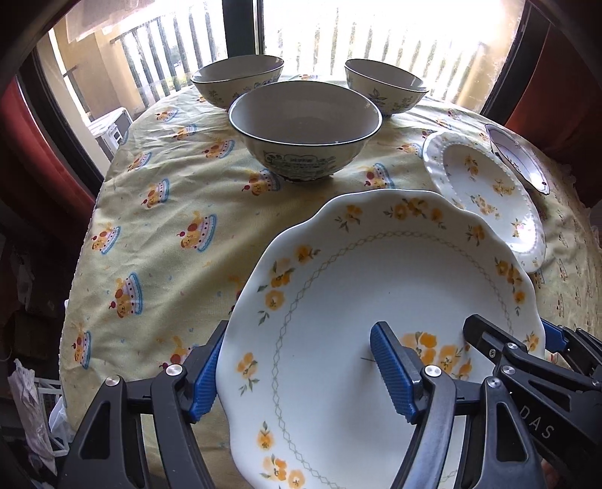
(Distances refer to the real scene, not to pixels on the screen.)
**how far away is point <321, 409> from point <255, 307>**
60 mm.

**When you look at this photo, can you tell me which of the two, point <153, 246> or point <321, 409>, is positioned farther away from the camera that took it?**
Point <153, 246>.

**From the camera's point of view, is point <255, 307> more than 200 mm away?**
Nope.

**Quick one: point <329, 113> or point <423, 394>, which is farther out from the camera?**
Point <329, 113>.

**Now find how far point <423, 394> is from point <479, 227>.**
115 mm.

**quick q: point <305, 216> farther from cam than point <479, 227>?**
Yep.

**In three-dimensional space, how far apart are point <153, 246> and point <329, 113>?**
209 mm.

